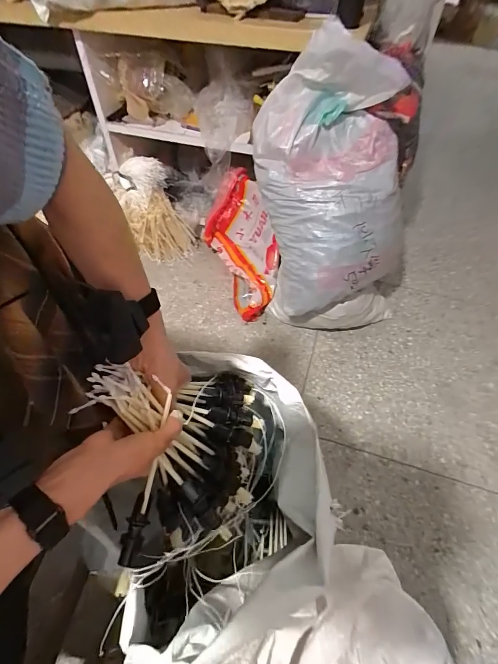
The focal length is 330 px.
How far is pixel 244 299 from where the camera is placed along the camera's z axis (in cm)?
129.3

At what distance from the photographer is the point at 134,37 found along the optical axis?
100.3 cm

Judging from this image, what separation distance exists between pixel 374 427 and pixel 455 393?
304mm

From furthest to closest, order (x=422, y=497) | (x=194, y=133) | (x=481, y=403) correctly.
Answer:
(x=194, y=133) > (x=481, y=403) > (x=422, y=497)

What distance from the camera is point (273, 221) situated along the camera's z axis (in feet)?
3.359

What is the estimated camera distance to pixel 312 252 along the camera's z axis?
0.941 m

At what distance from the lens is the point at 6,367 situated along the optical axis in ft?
1.471

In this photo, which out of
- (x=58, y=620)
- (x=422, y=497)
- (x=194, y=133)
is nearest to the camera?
(x=58, y=620)

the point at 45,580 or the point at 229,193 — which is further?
the point at 229,193

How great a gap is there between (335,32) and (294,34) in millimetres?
183

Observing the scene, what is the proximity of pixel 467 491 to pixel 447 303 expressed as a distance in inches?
28.34

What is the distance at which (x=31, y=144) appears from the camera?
0.230 meters

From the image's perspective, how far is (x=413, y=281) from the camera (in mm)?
1384

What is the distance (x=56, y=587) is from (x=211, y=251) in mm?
1203

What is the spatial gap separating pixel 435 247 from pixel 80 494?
170.7 centimetres

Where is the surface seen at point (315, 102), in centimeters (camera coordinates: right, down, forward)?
(17.6, -61.1, 88.9)

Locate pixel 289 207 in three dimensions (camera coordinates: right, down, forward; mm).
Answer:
(115, -359, 961)

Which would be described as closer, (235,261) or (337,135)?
(337,135)

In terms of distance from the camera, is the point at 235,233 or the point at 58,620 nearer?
the point at 58,620

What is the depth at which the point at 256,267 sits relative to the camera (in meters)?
1.278

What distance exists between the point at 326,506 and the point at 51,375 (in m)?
0.340

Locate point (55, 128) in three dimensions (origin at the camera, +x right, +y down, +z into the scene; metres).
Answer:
(-0.138, -0.145, 0.239)

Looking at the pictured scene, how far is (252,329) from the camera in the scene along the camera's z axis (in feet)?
4.055
